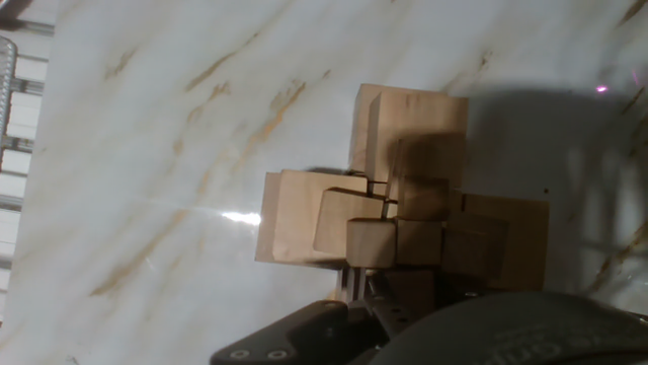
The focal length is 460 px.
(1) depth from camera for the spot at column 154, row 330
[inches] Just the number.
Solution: 14
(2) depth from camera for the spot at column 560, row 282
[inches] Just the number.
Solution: 14
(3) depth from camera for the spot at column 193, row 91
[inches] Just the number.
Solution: 14
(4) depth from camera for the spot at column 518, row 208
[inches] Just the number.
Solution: 10
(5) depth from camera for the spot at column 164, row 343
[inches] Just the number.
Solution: 14
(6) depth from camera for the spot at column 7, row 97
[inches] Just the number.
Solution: 14
